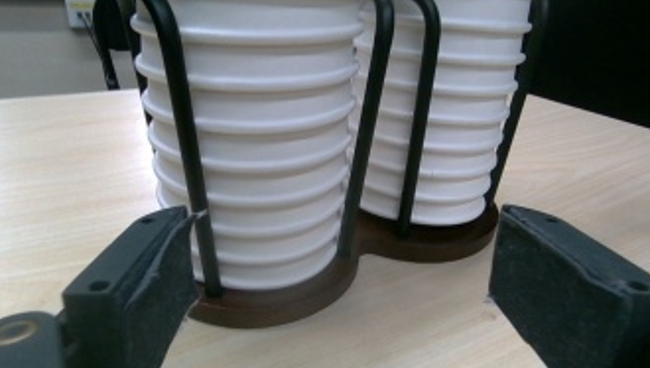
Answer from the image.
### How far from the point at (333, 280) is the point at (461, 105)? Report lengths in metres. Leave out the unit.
0.101

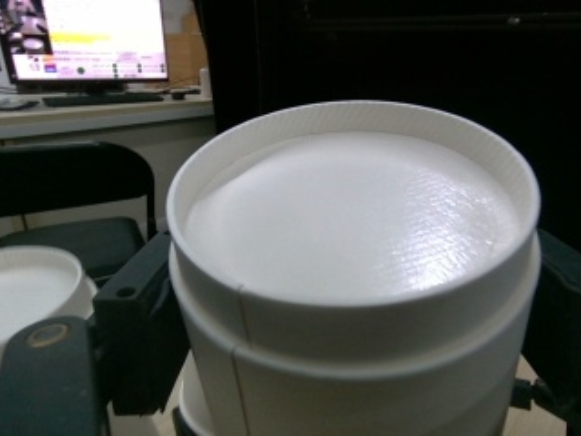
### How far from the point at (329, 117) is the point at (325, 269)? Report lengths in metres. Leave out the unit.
0.057

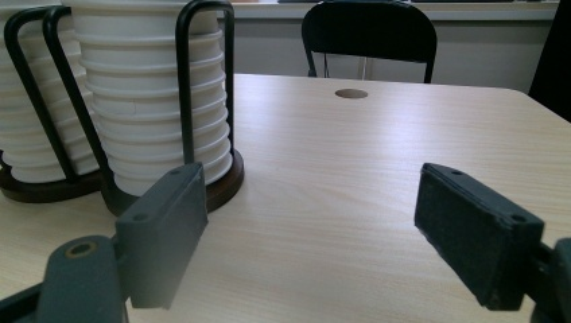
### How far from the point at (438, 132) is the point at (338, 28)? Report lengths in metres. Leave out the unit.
0.729

